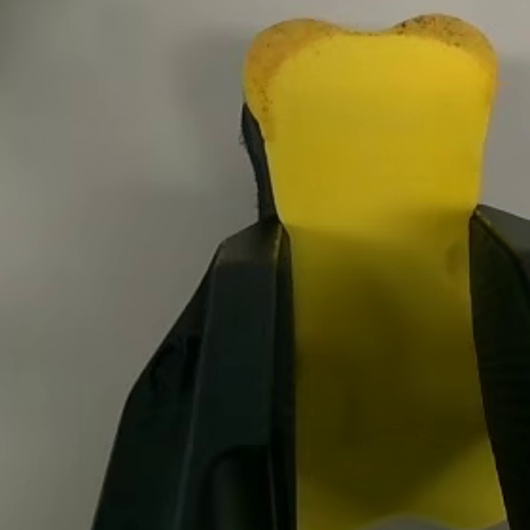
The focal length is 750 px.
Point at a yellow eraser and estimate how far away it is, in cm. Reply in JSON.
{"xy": [375, 144], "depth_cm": 9.4}
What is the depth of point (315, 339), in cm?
9.2
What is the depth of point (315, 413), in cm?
9.2
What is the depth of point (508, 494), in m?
0.078
